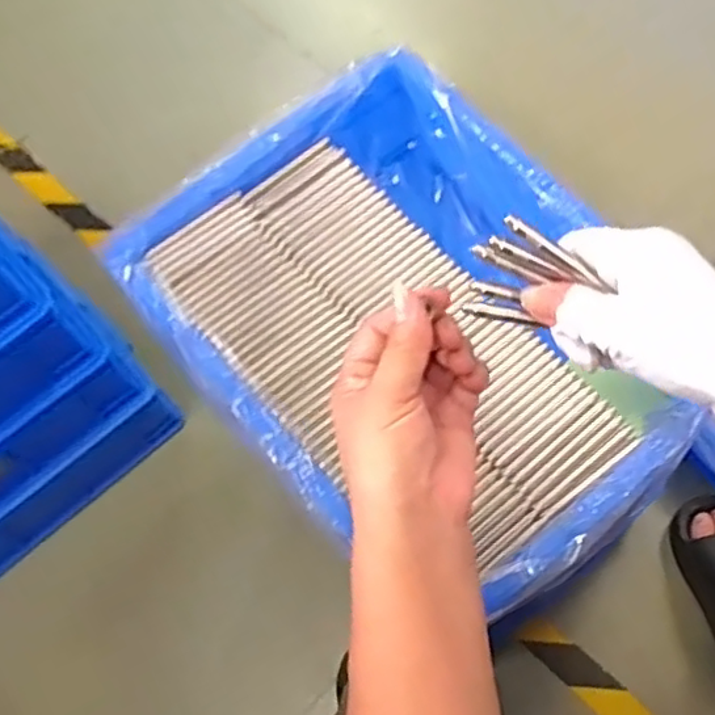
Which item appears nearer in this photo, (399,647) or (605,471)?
(399,647)

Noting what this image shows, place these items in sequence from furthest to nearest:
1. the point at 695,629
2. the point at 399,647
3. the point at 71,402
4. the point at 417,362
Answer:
the point at 71,402 → the point at 695,629 → the point at 417,362 → the point at 399,647

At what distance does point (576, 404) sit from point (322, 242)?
246 millimetres

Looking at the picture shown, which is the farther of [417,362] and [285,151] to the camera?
[285,151]

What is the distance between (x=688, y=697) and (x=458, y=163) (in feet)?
2.041

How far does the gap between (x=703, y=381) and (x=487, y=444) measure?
0.222 metres

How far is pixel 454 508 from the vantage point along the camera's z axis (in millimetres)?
363

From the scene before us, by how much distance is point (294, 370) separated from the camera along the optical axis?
0.572 meters

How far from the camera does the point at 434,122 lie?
66.9 cm

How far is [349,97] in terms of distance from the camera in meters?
0.659

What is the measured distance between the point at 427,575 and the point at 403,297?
136 millimetres

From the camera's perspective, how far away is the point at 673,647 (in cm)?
78.6

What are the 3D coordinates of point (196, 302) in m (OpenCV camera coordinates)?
(-0.116, -0.038, 0.597)

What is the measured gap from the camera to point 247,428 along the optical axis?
537 millimetres

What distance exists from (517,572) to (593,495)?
7.4cm

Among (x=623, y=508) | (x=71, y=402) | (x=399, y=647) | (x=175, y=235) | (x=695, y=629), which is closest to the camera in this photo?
(x=399, y=647)

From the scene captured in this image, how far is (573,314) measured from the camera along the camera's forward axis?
353mm

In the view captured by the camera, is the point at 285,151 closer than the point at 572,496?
No

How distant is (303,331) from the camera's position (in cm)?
59.3

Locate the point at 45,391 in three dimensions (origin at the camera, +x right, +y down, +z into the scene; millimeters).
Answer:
(-311, 40, 828)

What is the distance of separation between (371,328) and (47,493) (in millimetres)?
707

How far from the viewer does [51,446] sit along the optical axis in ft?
2.937

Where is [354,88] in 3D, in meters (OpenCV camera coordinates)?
(0.003, -0.217, 0.654)
